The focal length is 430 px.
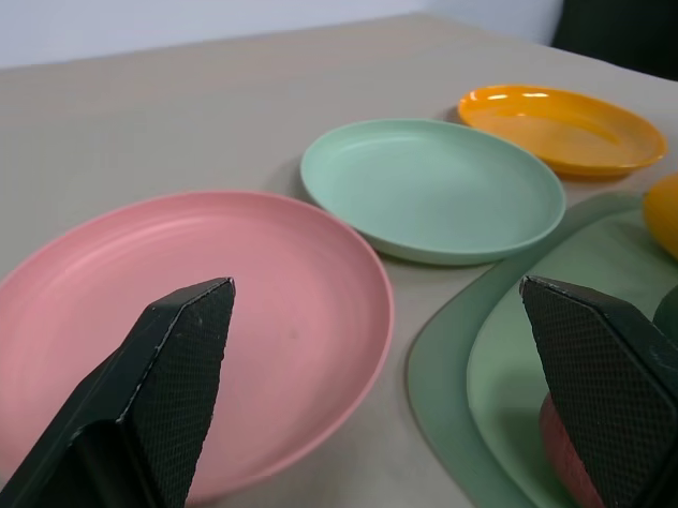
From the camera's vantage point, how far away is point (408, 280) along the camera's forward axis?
25.2cm

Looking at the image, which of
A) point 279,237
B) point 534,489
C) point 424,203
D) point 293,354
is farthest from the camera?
point 424,203

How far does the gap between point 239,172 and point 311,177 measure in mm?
63

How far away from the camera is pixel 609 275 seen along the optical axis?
26.1cm

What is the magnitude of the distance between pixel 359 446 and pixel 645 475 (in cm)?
12.7

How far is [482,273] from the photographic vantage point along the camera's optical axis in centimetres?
25.8

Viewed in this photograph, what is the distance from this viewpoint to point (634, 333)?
0.224ft

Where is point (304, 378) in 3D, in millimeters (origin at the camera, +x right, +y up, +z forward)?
(-16, -57, 193)

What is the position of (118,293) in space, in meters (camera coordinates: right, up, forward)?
(-0.119, -0.021, 0.228)

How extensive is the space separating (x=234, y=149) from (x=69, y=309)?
7.71 inches

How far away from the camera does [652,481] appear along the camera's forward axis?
0.199ft

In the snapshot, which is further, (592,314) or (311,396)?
(311,396)

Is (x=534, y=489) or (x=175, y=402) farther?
(x=534, y=489)

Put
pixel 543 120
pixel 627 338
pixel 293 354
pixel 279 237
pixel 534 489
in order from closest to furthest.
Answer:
pixel 627 338, pixel 534 489, pixel 293 354, pixel 279 237, pixel 543 120

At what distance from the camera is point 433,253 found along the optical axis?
0.813 feet

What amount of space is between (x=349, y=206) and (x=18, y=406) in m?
0.212

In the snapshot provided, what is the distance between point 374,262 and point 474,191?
145 millimetres

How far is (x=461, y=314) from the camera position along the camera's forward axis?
228 millimetres

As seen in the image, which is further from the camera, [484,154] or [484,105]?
[484,105]

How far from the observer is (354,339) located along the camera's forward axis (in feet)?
0.673

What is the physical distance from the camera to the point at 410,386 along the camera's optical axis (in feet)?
0.636

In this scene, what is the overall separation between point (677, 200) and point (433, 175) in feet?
0.531

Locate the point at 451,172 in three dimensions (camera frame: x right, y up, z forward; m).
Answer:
(0.093, 0.068, 0.353)
